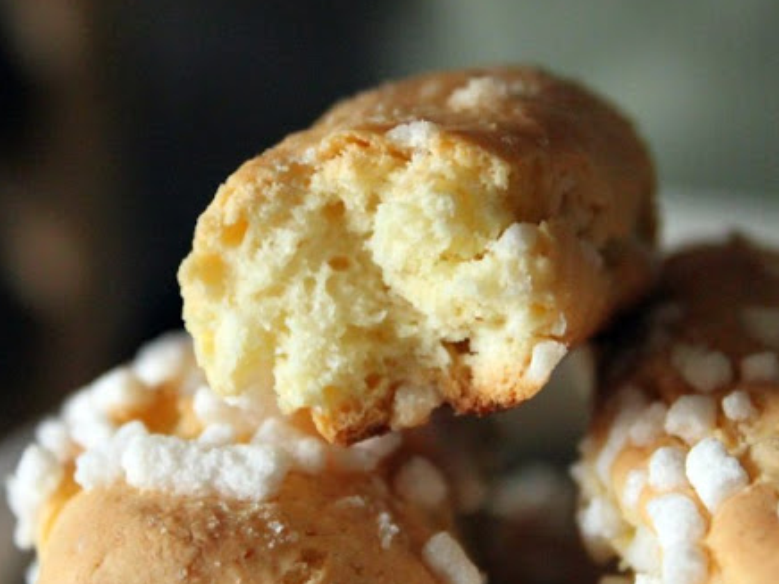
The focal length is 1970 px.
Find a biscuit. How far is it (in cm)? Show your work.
Location: (422, 249)
Opposite edges: (193, 334), (651, 163)
Size in the image = sqrt((651 - 193)^2 + (334 - 163)^2) = 489 px
Physical size: about 4.4 cm
Distance from the camera = focal length * physical size / size in the image = 1970 * 4.4 / 489 = 17.7 cm
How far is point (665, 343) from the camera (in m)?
0.194
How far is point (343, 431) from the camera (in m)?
0.176
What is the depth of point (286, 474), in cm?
17.8
